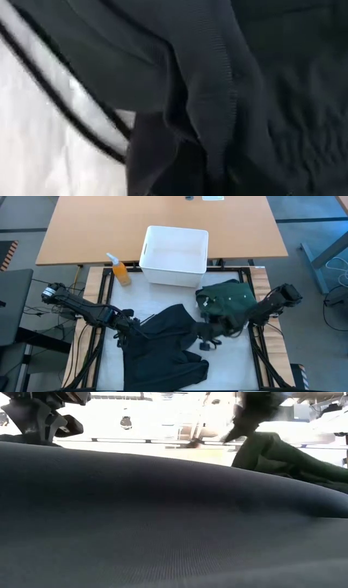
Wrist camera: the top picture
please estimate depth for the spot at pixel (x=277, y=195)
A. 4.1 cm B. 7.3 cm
B. 7.3 cm
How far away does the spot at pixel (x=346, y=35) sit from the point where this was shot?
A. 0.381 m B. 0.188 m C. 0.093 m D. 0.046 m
B. 0.188 m
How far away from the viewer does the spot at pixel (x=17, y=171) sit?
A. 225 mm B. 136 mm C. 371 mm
A. 225 mm
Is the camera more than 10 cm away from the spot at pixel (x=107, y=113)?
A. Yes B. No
A. Yes
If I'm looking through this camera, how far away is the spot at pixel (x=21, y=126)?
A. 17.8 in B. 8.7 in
B. 8.7 in
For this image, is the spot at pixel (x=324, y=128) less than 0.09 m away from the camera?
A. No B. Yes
A. No
